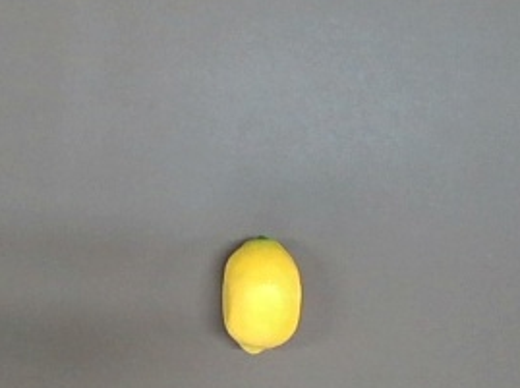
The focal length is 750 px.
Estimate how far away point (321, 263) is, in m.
0.62
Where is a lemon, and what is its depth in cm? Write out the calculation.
Pixel: (261, 296)
Edges: (261, 238), (261, 350)
Span in pixels = 350 - 238 = 112 px
True span ≈ 8.6 cm
Depth = focal length · true span / span in pixels = 750 · 8.6 / 112 = 57.6 cm
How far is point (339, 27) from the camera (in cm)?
61.0
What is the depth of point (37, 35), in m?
0.61
